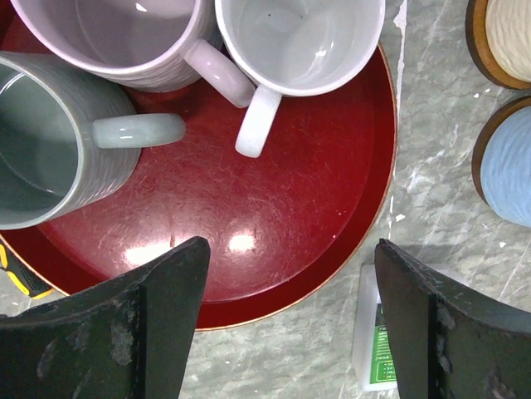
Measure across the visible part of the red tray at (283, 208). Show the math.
True size ≈ 28.8 cm
Edge pixels: (1, 236), (390, 174)
Size in pixels = √((390 − 1)² + (236 − 174)²) = 394 px
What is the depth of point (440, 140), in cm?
30.8
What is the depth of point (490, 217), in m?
0.336
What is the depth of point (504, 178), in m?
0.276
